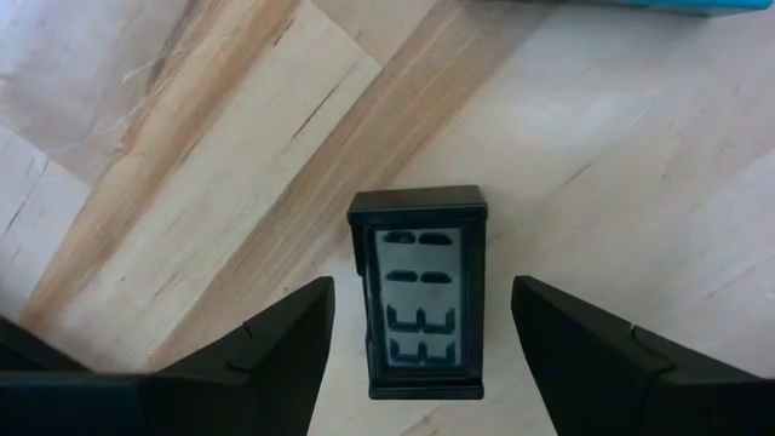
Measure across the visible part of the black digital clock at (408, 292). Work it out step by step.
Physical size: about 3.0 cm
Edges: (363, 292), (483, 292)
Size in pixels = 483 - 363 = 120 px
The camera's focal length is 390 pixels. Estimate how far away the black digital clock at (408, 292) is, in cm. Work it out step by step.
Distance = focal length * physical size / size in pixels = 390 * 3.0 / 120 = 9.8 cm
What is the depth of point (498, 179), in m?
0.103
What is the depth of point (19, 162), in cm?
11.1
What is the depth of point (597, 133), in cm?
9.7
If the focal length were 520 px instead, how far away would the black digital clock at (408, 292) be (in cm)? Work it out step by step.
Distance = focal length * physical size / size in pixels = 520 * 3.0 / 120 = 13.0 cm
